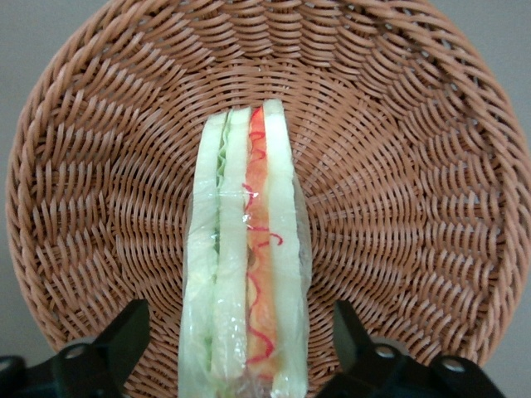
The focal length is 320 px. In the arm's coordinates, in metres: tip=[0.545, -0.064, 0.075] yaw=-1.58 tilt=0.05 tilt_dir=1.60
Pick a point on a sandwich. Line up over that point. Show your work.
Sandwich: pixel (245, 274)
Going straight down, the gripper lands at: (243, 306)
Offset right in the picture ≈ 0.005 m
Offset up in the picture ≈ 0.029 m
Picture right, in the arm's axes = (cos(yaw), sin(yaw)) = (cos(-1.58), sin(-1.58)) = (-0.009, -1.000)
Picture up, in the arm's axes = (-sin(yaw), cos(yaw)) = (1.000, -0.009)
Move = offset right × picture right + offset up × picture up = 0.005 × (-0.009, -1.000) + 0.029 × (1.000, -0.009) = (0.029, -0.005) m
New position = tip + move = (0.545, -0.064) + (0.029, -0.005) = (0.574, -0.069) m
Distance to move = √(0.029² + (-0.005)²) = 0.029 m
Lined up before the move (within 0.02 m)? 0.029 ≥ 0.02, so no
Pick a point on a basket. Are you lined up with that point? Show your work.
Basket: pixel (398, 166)
Going straight down, the gripper lands at: (243, 306)
Offset right in the picture ≈ 0.094 m
Offset up in the picture ≈ 0.067 m
Picture right, in the arm's axes = (cos(yaw), sin(yaw)) = (cos(-1.58), sin(-1.58)) = (-0.009, -1.000)
Picture up, in the arm's axes = (-sin(yaw), cos(yaw)) = (1.000, -0.009)
Move = offset right × picture right + offset up × picture up = 0.094 × (-0.009, -1.000) + 0.067 × (1.000, -0.009) = (0.066, -0.095) m
New position = tip + move = (0.545, -0.064) + (0.066, -0.095) = (0.611, -0.159) m
Distance to move = √(0.066² + (-0.095)²) = 0.116 m
Lined up (within 0.02 m)? 0.116 ≥ 0.02, so no
